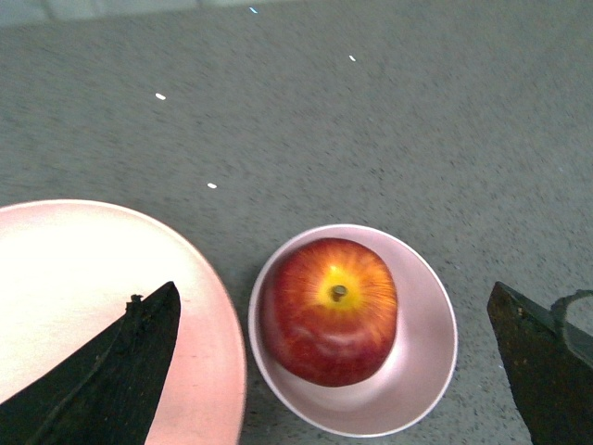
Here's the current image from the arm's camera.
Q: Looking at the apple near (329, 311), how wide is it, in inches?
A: 2.8 inches or so.
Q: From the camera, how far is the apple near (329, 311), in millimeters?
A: That's 182 millimeters.
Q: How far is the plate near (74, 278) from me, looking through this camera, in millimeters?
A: Around 237 millimeters.
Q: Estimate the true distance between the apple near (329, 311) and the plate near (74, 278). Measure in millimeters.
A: approx 169 millimeters
